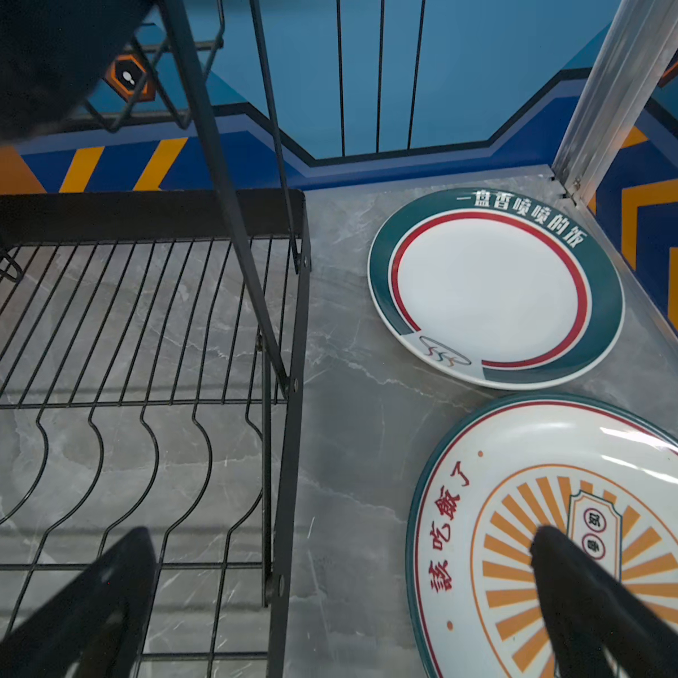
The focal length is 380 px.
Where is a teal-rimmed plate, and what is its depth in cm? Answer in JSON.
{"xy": [497, 287], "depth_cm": 33.1}
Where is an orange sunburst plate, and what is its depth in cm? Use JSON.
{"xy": [635, 469], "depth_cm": 24.0}
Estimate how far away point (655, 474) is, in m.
0.236
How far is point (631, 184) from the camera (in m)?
0.393
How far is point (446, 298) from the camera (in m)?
0.326
